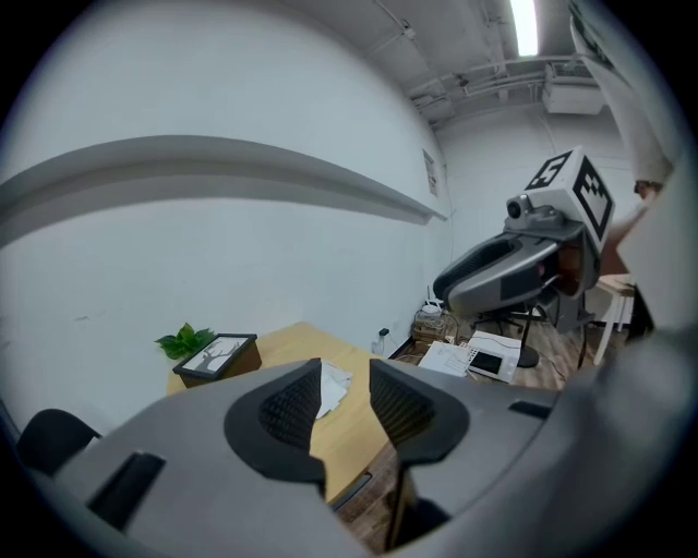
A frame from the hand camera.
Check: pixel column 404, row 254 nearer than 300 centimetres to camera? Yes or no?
yes
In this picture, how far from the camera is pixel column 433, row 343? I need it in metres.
1.298 metres
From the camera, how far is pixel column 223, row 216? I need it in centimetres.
52.5 centimetres
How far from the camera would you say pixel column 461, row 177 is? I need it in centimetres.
215.2 centimetres
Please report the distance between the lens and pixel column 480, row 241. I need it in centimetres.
212.7 centimetres
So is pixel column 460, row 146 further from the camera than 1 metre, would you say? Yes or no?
yes
